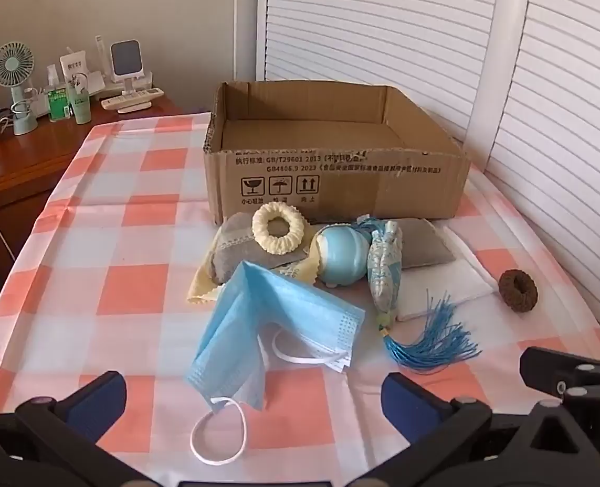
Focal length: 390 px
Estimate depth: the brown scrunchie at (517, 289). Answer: ~305 millimetres.
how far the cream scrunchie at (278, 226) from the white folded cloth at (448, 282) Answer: ~155 millimetres.
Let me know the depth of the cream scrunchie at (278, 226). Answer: ~328 millimetres.
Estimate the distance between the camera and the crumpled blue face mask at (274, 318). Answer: ~263 millimetres.
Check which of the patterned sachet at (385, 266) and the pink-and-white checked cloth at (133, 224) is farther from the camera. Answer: The pink-and-white checked cloth.
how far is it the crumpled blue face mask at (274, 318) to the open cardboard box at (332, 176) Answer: ~149 millimetres.
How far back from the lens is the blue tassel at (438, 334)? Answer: ~286 millimetres.
